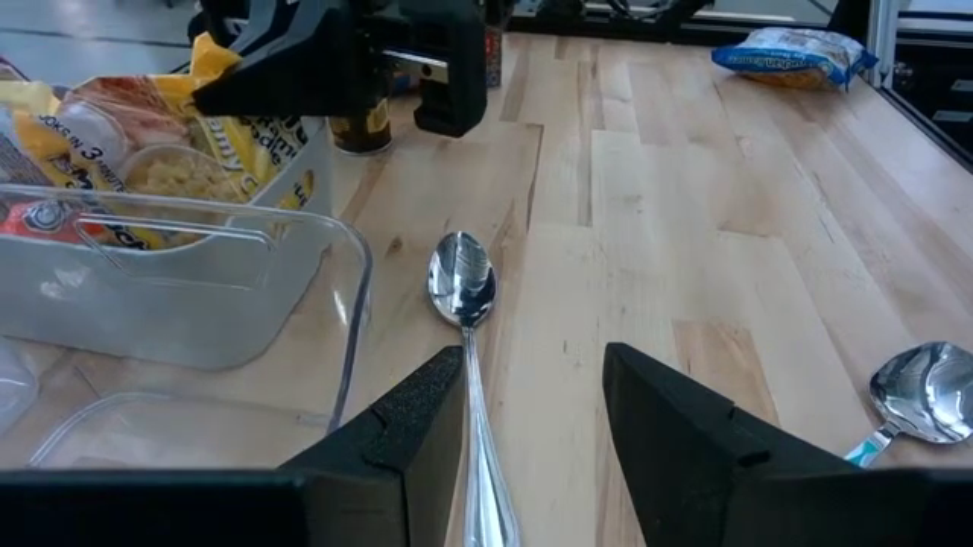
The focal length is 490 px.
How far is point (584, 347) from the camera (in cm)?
26.1
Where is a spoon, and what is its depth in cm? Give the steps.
Location: (920, 388)
Opposite edges: (895, 356), (916, 436)
Size in the image = sqrt((916 - 895)^2 + (436 - 356)^2) = 83 px
True size: about 3.9 cm
Depth = focal length * true size / size in the image = 490 * 3.9 / 83 = 23.0 cm
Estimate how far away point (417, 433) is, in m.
0.067
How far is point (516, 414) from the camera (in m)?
0.230
